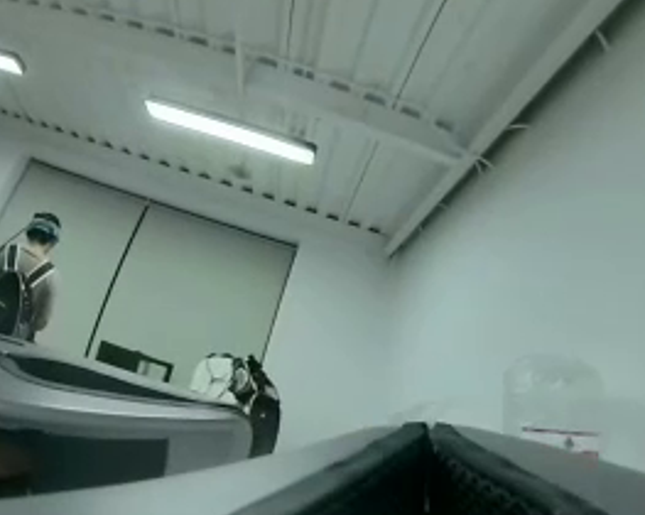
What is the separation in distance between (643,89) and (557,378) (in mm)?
1047

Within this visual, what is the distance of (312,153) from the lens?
92.45 inches

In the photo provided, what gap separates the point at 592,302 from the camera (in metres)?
0.951

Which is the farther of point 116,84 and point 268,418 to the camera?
point 116,84

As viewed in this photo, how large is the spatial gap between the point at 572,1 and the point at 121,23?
2691mm

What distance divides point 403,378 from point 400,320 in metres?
0.643

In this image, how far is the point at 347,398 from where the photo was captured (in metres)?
3.425

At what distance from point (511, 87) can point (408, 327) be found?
6.414ft

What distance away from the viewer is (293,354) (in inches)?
139.99

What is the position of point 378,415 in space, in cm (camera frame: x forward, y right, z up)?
(298.2, 42.4, -132.7)

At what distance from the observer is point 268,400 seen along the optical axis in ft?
8.184

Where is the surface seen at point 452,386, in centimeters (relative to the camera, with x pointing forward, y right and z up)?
(181.6, 65.4, -69.0)

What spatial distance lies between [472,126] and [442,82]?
38.2cm

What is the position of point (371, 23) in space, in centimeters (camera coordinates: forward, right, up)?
(173.2, 19.5, 121.0)

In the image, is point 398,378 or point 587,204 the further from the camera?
point 398,378

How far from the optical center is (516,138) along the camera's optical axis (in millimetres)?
1860

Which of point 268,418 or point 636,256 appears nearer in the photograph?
point 636,256

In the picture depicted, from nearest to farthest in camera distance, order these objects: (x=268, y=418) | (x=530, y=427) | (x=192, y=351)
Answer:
(x=530, y=427) → (x=268, y=418) → (x=192, y=351)

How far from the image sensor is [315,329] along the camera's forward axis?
11.932 feet

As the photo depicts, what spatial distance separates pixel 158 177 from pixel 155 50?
1.917 m

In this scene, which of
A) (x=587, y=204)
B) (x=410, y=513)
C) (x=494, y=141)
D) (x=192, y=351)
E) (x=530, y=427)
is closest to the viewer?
(x=410, y=513)

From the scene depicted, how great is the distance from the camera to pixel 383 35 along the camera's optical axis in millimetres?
1778

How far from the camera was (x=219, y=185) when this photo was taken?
400.9 cm
